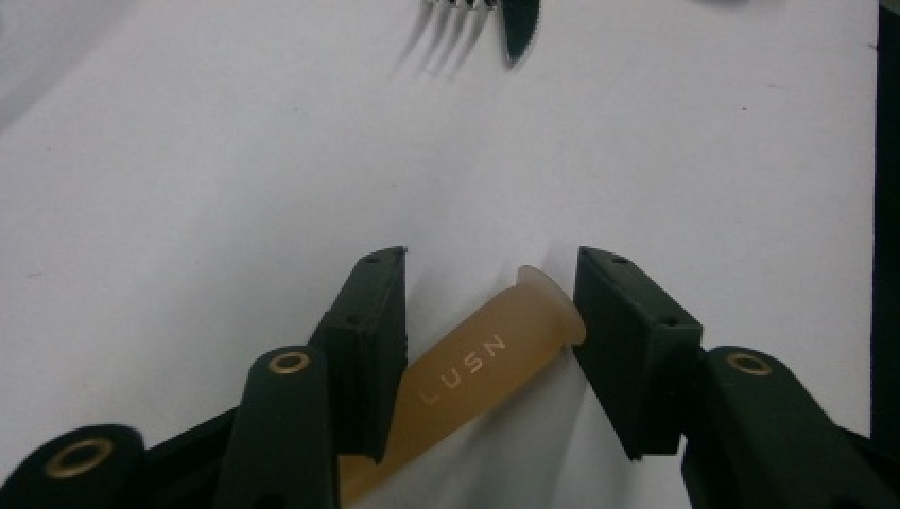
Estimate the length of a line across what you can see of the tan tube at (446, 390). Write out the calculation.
True size ~ 1.4 cm
Endpoints: (421, 357), (469, 419)
Size in pixels = sqrt((469 - 421)**2 + (419 - 357)**2) = 78 px
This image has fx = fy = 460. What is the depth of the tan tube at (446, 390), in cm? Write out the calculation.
Distance from the camera = focal length * true size / size in pixels = 460 * 1.4 / 78 = 8.3 cm
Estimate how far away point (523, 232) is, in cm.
12.3
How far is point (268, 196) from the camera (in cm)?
12.5
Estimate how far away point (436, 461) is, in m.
0.099
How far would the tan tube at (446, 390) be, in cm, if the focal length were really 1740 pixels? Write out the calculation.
Distance from the camera = focal length * true size / size in pixels = 1740 * 1.4 / 78 = 31.2 cm
